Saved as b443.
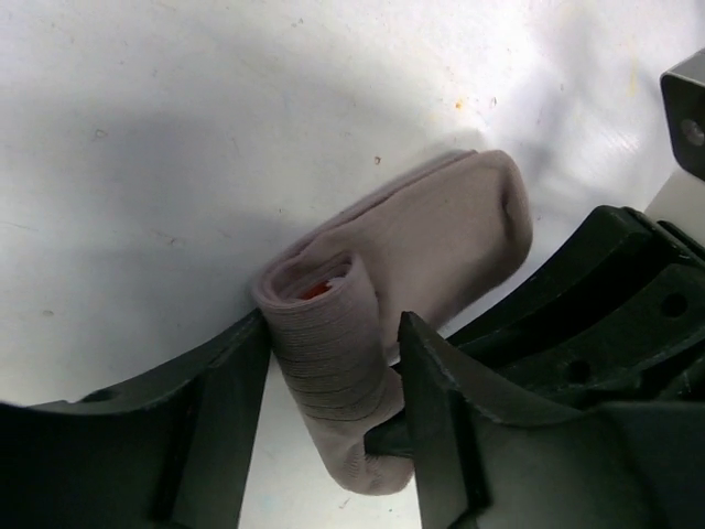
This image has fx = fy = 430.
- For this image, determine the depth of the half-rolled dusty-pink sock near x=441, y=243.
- roughly 18.4 cm
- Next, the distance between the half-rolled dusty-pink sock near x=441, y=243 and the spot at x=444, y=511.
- roughly 11.9 cm
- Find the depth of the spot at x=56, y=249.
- roughly 10.8 cm
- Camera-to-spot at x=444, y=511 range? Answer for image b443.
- roughly 8.1 cm
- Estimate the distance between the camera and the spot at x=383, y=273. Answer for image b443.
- roughly 16.9 cm
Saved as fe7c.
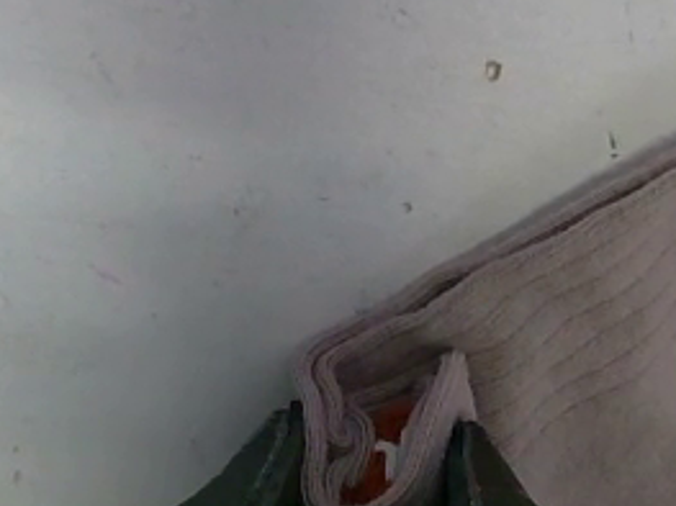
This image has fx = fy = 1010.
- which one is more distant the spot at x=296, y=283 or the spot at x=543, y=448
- the spot at x=543, y=448
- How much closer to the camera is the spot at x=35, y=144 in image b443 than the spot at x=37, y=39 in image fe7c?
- 2.5 cm
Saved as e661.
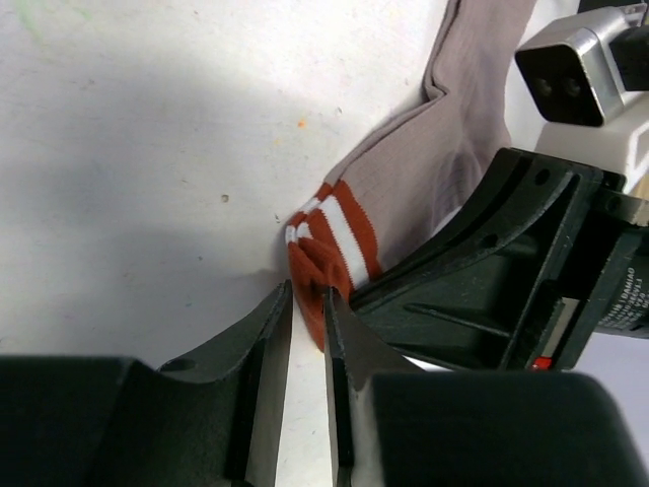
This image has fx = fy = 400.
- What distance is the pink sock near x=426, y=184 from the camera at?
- roughly 21.8 cm
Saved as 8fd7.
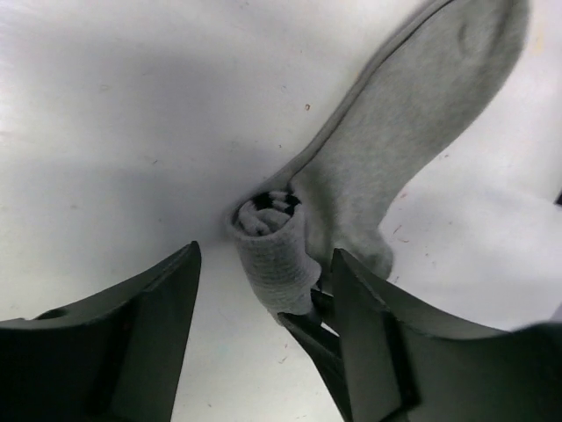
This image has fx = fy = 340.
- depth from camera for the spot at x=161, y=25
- roughly 12.3 cm
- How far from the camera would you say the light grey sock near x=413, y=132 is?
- roughly 20.3 cm
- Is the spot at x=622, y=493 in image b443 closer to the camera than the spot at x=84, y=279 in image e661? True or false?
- true
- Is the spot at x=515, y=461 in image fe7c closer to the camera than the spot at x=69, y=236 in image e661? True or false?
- false
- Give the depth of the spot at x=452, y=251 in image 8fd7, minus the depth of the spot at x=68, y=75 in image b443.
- 20.2 cm
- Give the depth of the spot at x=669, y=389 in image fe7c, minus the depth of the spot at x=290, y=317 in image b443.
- 4.2 cm
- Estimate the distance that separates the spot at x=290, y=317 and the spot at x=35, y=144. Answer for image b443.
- roughly 7.8 cm
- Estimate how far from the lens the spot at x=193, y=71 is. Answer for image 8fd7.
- roughly 13.5 cm
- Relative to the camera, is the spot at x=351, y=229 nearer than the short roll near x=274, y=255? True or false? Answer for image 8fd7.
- false
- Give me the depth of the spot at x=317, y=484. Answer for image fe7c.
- roughly 13.7 cm
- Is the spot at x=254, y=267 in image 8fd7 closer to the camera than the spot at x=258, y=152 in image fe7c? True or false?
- false
